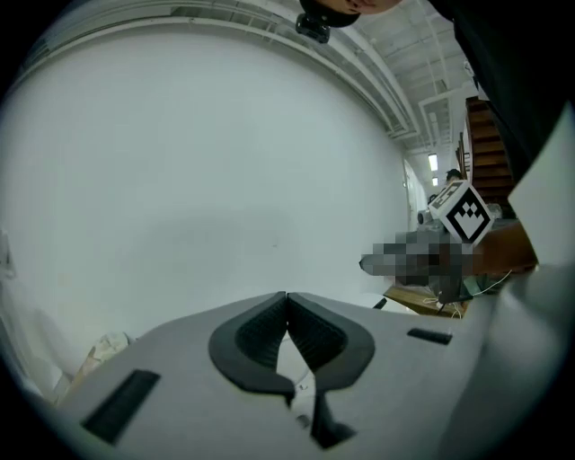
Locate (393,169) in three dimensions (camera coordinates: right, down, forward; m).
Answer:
(1.639, -0.921, 1.664)

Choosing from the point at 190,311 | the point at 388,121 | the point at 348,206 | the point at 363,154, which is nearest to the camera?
the point at 190,311

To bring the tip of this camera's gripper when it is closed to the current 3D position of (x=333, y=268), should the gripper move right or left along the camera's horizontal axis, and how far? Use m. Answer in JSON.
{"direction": "right", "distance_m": 0.307}

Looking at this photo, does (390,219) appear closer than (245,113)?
No

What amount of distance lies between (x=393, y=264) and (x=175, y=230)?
23.99 inches

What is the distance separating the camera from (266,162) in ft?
1.966

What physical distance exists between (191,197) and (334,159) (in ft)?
2.945

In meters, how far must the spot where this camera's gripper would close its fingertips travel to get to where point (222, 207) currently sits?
0.495

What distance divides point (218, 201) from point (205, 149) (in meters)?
0.226

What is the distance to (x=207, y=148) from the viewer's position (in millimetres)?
456

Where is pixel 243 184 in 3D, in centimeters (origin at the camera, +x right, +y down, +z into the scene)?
(-18.7, -19.0, 54.6)

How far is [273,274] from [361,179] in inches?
42.14

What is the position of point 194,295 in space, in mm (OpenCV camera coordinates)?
(-365, 261, 443)

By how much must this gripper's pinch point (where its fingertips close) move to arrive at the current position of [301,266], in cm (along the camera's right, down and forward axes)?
(7.0, 14.9, 60.8)

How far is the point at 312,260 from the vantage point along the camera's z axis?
2.490 feet

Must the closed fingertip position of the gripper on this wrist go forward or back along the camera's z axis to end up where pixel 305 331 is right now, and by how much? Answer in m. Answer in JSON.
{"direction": "back", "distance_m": 0.028}

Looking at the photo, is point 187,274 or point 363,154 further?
point 363,154

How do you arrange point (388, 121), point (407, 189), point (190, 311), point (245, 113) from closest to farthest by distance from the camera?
point (190, 311) < point (245, 113) < point (388, 121) < point (407, 189)

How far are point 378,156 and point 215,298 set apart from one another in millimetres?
1997

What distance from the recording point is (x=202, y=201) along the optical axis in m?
0.463

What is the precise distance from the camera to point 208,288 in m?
0.475

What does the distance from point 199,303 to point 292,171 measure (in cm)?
75.1

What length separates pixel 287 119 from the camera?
657 millimetres

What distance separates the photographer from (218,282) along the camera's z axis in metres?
0.497

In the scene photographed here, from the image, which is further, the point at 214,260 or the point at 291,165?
the point at 291,165

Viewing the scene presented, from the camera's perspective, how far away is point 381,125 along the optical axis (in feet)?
4.991

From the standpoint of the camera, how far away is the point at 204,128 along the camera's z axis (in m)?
0.440
